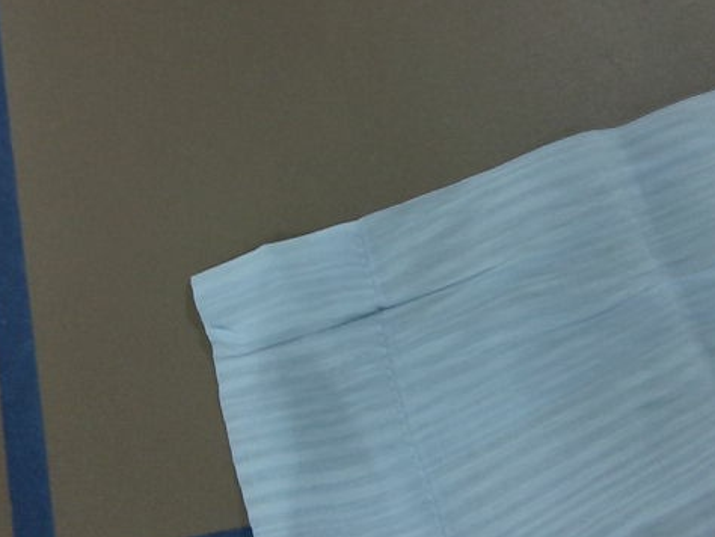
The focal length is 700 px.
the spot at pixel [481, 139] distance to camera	20.8 centimeters
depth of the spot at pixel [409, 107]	20.8 centimeters
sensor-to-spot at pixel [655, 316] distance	20.2 centimeters
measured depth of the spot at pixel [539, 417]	19.4 centimeters
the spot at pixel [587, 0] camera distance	21.8 centimeters
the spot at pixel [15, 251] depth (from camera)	19.2 centimeters
